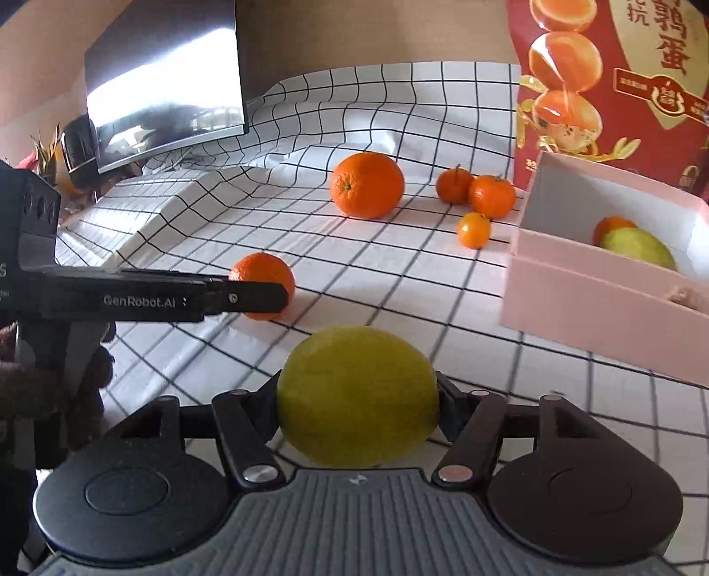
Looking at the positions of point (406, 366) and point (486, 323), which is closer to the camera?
point (406, 366)

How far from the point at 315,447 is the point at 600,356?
175mm

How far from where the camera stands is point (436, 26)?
33.7 cm

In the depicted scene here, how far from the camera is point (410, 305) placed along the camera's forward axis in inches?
8.83

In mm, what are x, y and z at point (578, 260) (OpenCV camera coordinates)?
(115, -19, 143)

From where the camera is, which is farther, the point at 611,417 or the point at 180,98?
the point at 180,98

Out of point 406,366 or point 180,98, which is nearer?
point 406,366

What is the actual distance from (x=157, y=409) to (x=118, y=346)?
0.699ft

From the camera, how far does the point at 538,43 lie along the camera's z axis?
23.4cm

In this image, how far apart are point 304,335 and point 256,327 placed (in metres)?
0.038

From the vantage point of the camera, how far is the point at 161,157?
652mm

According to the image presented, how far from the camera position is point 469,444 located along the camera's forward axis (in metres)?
0.066

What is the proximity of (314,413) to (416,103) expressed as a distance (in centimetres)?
47.5

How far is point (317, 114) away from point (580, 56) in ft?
1.269

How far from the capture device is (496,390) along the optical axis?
0.161 m

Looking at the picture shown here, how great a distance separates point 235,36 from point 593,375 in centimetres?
56.5

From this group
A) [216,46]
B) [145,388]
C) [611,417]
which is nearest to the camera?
[611,417]

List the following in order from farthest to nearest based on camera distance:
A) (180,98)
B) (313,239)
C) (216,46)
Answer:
1. (180,98)
2. (216,46)
3. (313,239)

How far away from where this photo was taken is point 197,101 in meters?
0.445

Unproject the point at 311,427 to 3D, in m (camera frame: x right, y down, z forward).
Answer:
(-0.014, 0.041, 0.097)

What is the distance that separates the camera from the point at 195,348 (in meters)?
0.216

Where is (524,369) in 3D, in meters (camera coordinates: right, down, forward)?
(0.095, 0.041, 0.168)

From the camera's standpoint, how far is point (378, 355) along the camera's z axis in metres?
0.104
